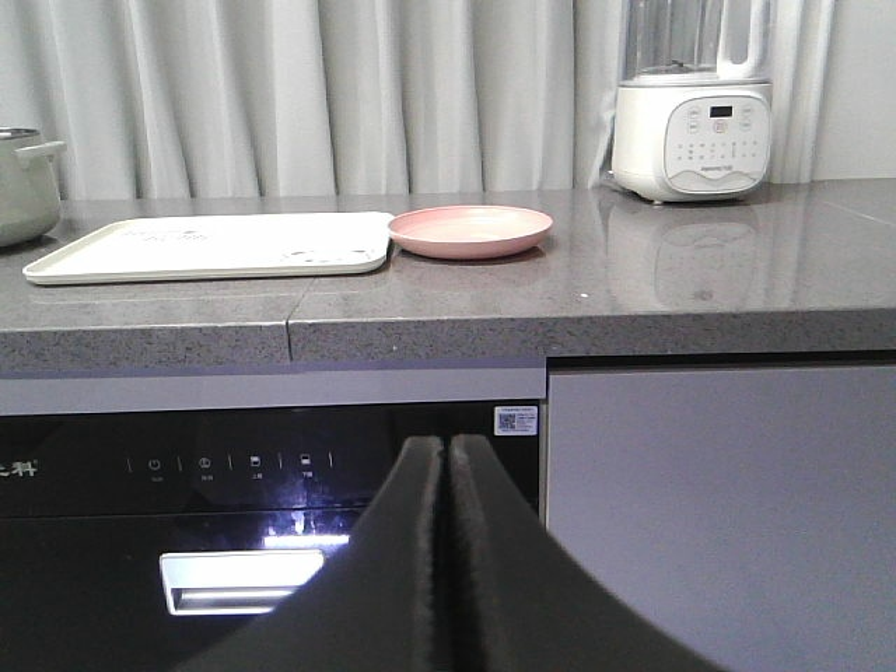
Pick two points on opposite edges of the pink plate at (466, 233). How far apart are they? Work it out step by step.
Actual span ≈ 19.1 cm
Endpoints: (391, 233), (546, 233)
Apparent span = 546 - 391 = 155 px
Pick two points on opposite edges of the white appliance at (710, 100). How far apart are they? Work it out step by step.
Actual span ≈ 21.1 cm
Endpoints: (618, 100), (769, 100)
Apparent span = 769 - 618 = 151 px
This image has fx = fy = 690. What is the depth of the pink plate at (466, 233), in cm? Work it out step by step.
Distance from the camera = focal length * actual span / apparent span = 690 * 19.1 / 155 = 85.0 cm
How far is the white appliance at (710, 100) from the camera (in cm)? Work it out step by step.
Distance from the camera = focal length * actual span / apparent span = 690 * 21.1 / 151 = 96.4 cm
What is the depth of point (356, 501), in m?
0.682
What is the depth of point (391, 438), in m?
0.657
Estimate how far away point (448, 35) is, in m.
1.131
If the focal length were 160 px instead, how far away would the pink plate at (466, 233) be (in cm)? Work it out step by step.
Distance from the camera = focal length * actual span / apparent span = 160 * 19.1 / 155 = 19.7 cm
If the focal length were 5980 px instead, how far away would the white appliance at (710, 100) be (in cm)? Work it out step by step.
Distance from the camera = focal length * actual span / apparent span = 5980 * 21.1 / 151 = 835.6 cm
